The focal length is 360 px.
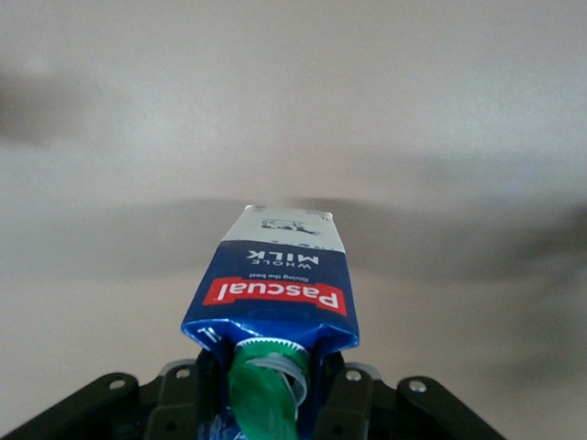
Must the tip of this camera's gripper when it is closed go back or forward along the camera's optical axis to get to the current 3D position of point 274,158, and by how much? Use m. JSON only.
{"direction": "forward", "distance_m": 0.250}

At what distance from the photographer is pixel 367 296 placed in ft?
1.49

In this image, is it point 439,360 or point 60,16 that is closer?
point 60,16

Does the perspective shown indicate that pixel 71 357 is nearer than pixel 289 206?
No

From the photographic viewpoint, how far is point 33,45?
1.270 ft

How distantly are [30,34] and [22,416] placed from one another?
1.629 feet

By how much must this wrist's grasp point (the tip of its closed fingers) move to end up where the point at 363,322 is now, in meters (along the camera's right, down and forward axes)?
(0.098, 0.065, 0.297)

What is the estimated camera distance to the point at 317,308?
5.49 inches

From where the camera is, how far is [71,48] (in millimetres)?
387

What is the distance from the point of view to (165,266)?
1.458ft

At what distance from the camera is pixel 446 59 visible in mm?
390

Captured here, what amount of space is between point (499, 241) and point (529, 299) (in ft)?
0.30

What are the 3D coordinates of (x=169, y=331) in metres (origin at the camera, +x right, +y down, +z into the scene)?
(-0.167, 0.141, 0.465)

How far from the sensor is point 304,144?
0.41 metres

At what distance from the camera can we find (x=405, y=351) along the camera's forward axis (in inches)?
18.52

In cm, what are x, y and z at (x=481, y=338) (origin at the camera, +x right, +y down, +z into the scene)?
(24.5, 15.2, 46.5)

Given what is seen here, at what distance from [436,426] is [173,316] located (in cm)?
42.2

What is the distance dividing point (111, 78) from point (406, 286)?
1.400ft

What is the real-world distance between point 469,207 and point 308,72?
0.25 meters

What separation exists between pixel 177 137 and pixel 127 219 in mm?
119

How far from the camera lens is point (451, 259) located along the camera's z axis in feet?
1.45

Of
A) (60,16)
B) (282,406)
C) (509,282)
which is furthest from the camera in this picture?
(509,282)

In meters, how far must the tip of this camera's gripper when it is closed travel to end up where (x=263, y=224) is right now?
0.09

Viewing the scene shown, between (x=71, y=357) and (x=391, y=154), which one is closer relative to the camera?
(x=391, y=154)

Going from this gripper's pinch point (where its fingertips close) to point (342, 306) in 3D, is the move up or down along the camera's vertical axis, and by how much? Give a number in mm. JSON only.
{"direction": "up", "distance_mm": 28}

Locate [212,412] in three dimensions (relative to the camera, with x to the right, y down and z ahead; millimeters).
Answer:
(-30, 68, 126)

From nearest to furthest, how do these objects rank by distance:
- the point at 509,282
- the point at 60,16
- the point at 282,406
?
the point at 282,406, the point at 60,16, the point at 509,282
